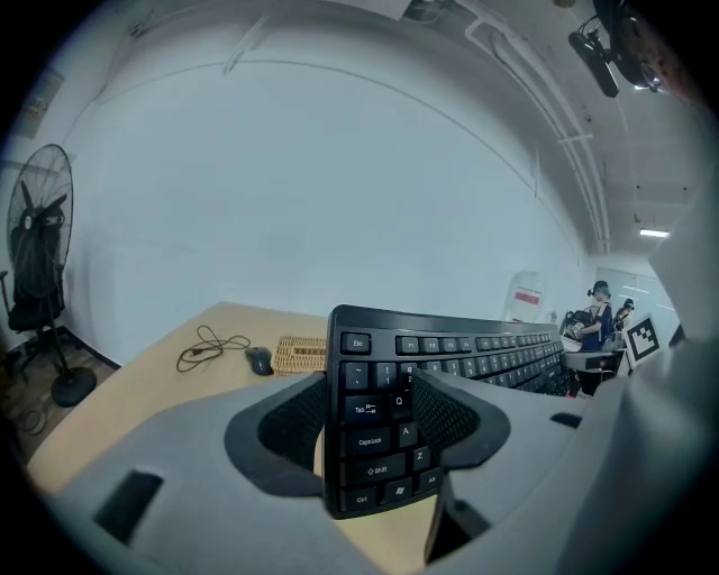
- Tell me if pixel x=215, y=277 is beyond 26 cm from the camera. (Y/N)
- Y
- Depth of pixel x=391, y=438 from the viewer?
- Approx. 9.2 cm
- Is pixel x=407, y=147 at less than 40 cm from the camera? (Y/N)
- N
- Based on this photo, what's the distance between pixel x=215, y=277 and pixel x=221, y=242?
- Approx. 16.1 cm
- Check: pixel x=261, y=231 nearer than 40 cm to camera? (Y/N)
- N
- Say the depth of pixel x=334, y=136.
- Approx. 62.1 cm
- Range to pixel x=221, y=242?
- Approx. 59.0 cm
